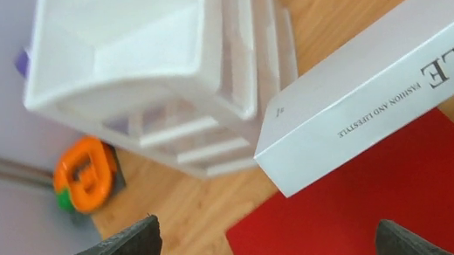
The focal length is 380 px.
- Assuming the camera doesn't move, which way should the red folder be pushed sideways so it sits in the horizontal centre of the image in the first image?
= left
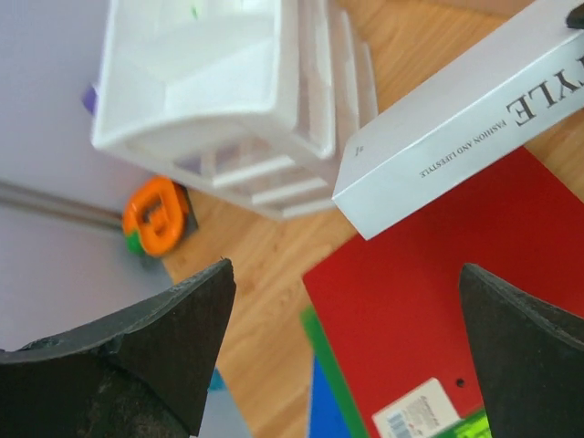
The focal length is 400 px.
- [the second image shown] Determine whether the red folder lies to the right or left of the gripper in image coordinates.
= right
